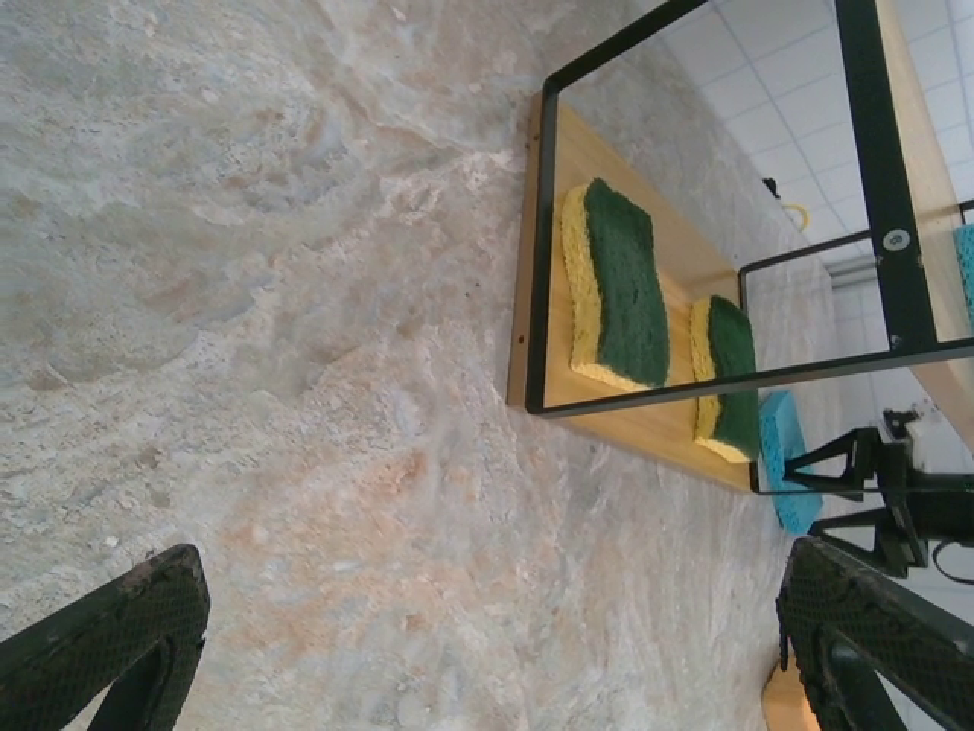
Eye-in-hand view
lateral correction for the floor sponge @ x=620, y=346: Right.
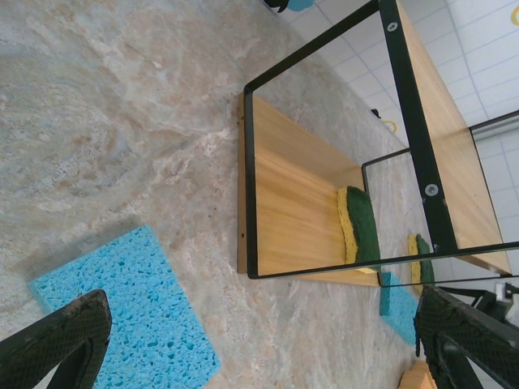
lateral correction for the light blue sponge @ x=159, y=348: Left.
